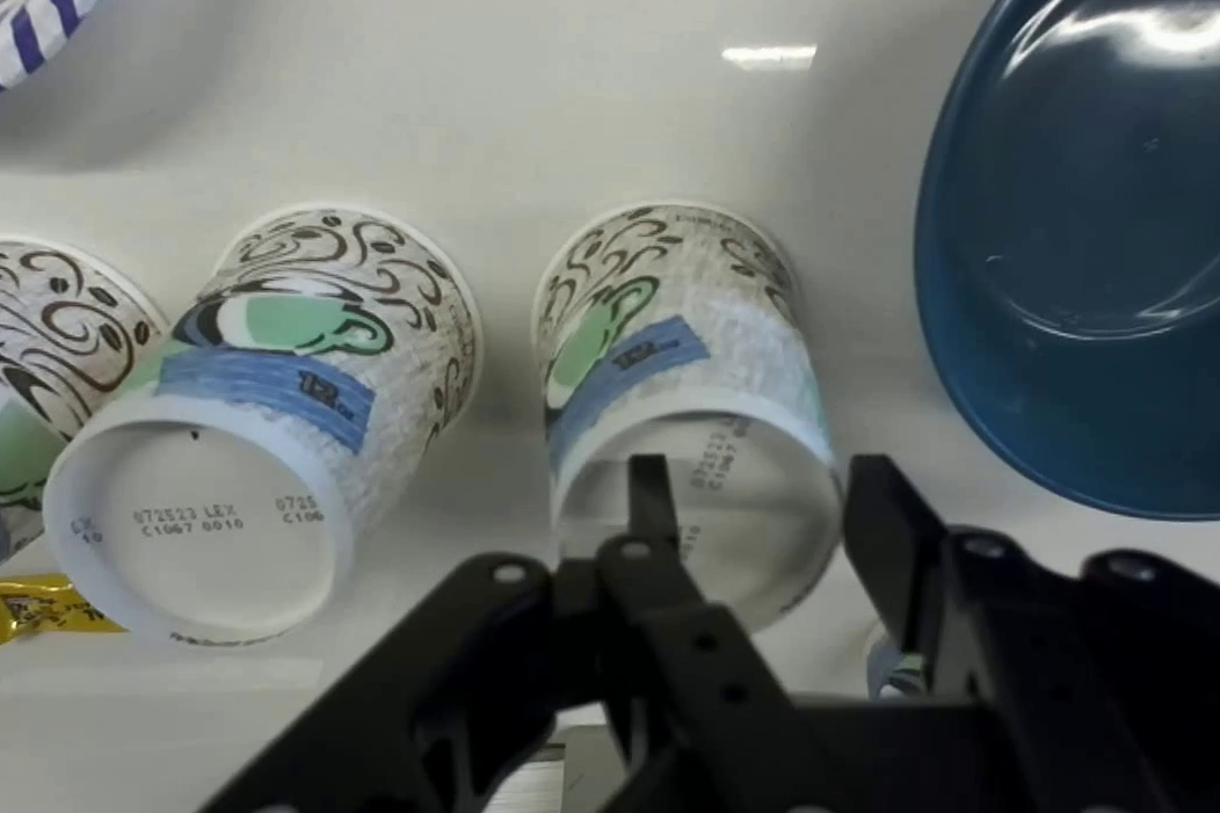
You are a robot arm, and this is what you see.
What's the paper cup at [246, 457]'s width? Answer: That'd be about 59 mm.
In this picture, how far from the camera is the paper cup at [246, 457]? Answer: Around 169 mm.
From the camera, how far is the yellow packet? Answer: It's roughly 319 mm from the lens.
